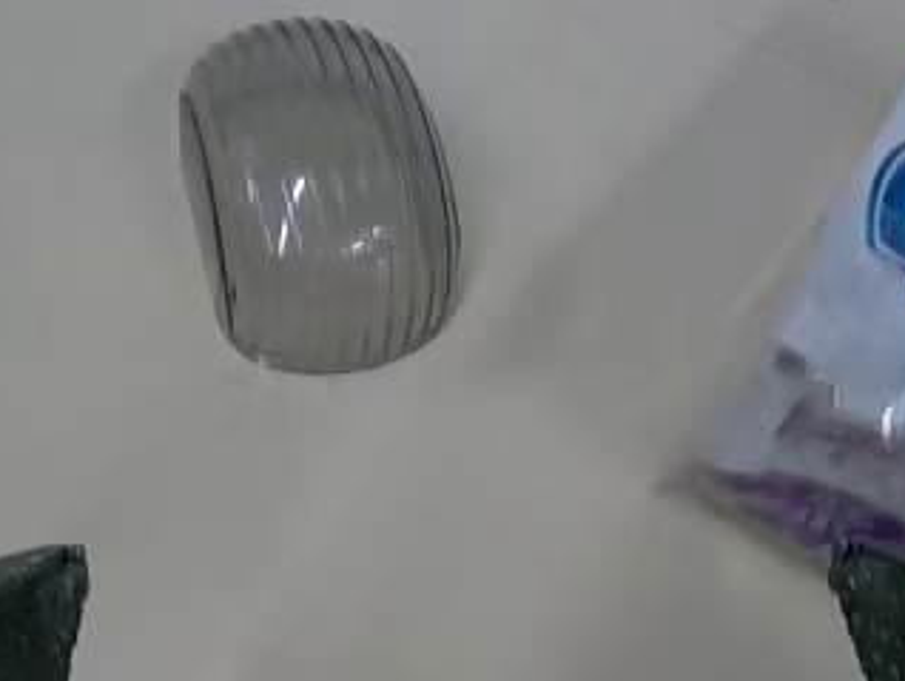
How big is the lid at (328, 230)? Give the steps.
True size ≈ 6.5 cm
Edges: (281, 22), (361, 369)
Size in the image = √((361 - 281)² + (369 - 22)²) = 356 px
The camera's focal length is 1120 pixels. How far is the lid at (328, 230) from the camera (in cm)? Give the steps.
Depth = focal length · true size / size in the image = 1120 · 6.5 / 356 = 20.4 cm
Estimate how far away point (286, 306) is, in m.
0.193
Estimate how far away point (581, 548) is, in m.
0.188
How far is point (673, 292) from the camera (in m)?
0.211
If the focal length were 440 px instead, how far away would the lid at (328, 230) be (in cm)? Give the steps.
Depth = focal length · true size / size in the image = 440 · 6.5 / 356 = 8.0 cm
